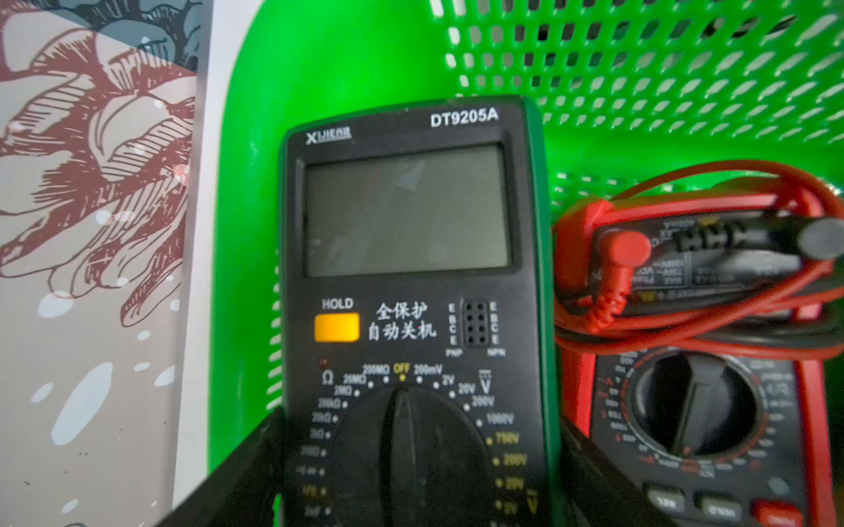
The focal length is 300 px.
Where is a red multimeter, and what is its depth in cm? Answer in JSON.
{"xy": [685, 410], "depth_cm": 10.3}
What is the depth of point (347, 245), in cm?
8.8
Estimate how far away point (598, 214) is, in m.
0.108
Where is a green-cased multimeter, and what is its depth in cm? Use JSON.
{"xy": [406, 255], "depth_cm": 8.5}
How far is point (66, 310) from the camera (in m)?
0.232
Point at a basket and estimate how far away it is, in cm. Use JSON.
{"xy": [347, 69], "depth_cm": 11.1}
